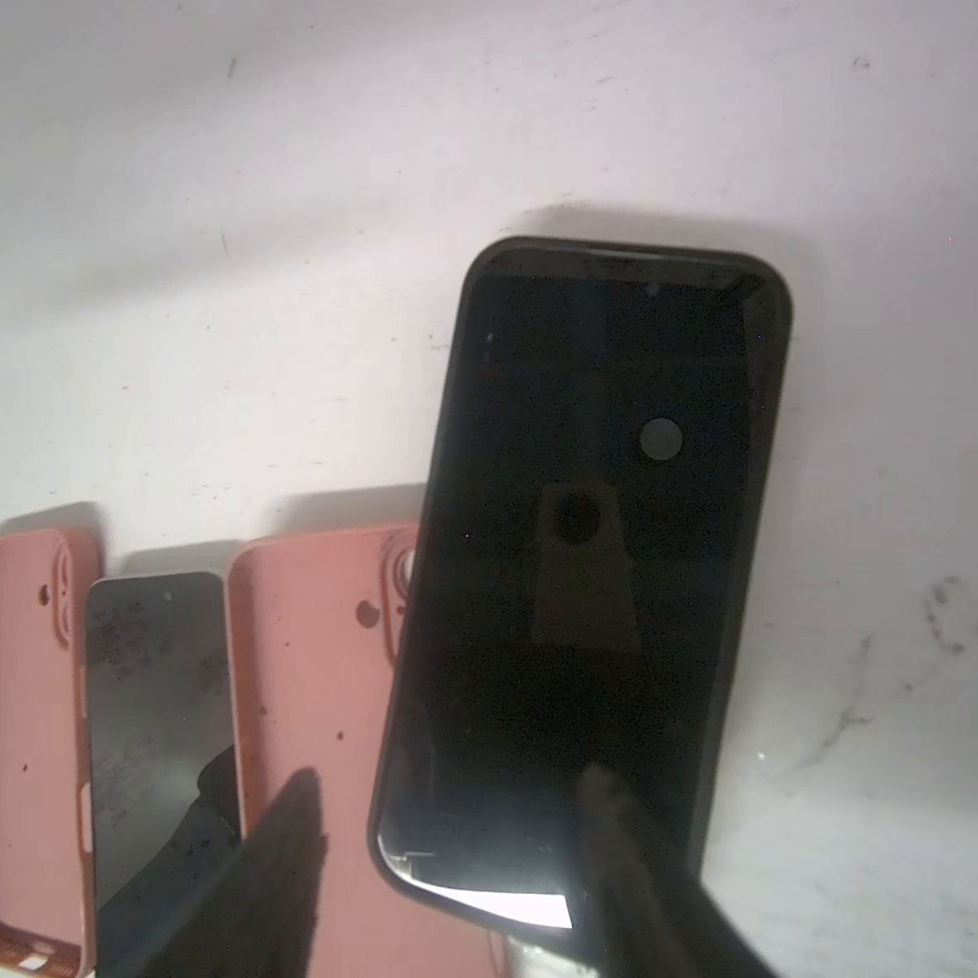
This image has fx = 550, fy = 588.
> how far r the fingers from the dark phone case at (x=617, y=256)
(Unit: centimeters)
11.9
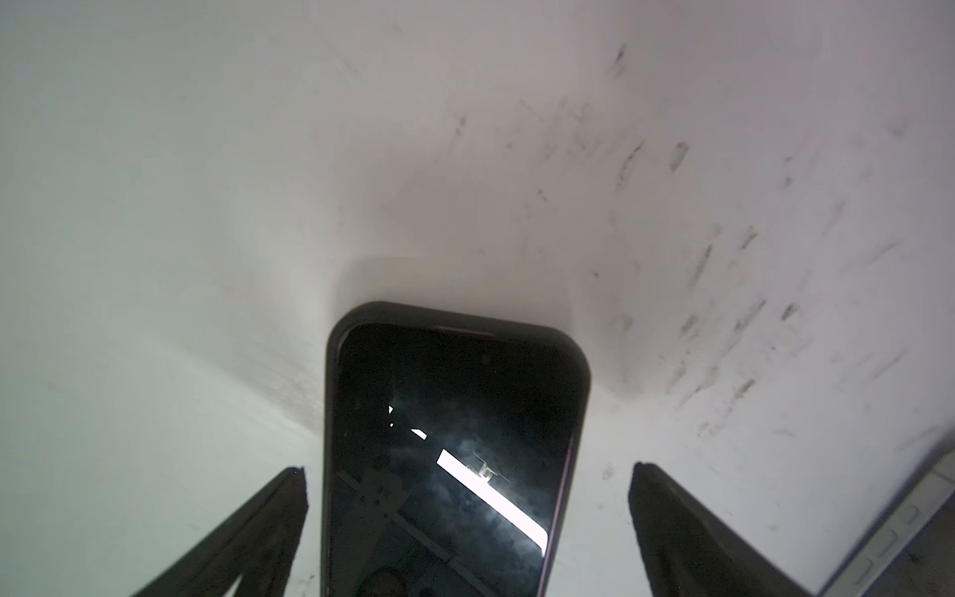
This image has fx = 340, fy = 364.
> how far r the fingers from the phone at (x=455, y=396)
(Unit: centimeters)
2.3
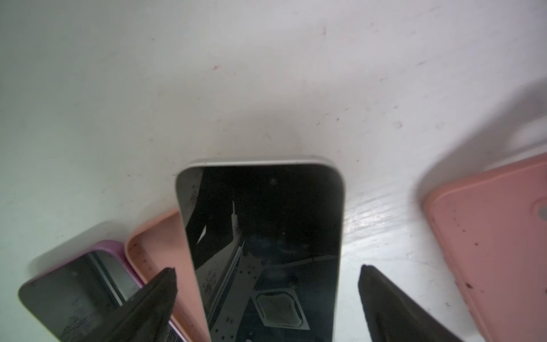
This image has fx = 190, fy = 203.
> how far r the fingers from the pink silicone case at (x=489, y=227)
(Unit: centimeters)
12.3
